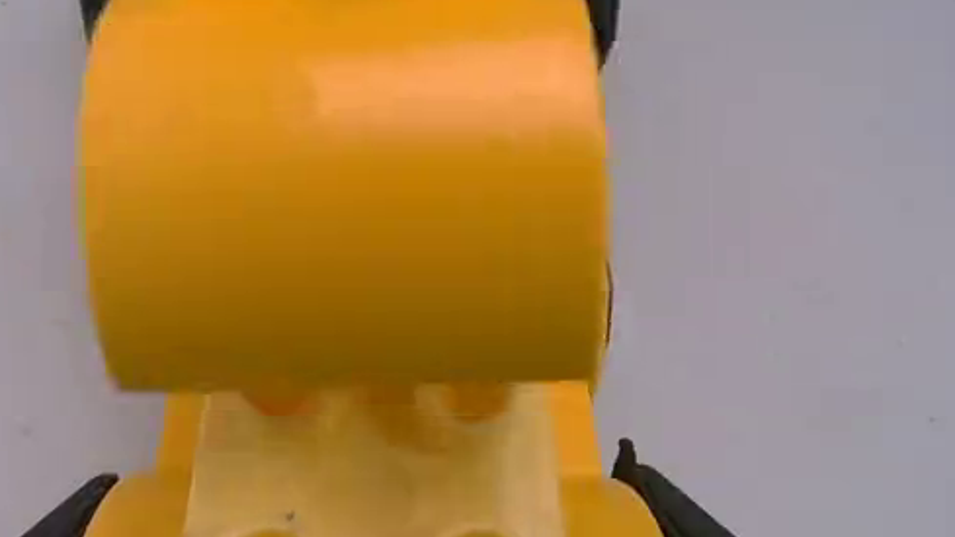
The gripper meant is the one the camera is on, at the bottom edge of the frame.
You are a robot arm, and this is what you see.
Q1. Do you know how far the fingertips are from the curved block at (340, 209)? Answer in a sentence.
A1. The curved block at (340, 209) sits 2.3 in from the gripper's fingertips.

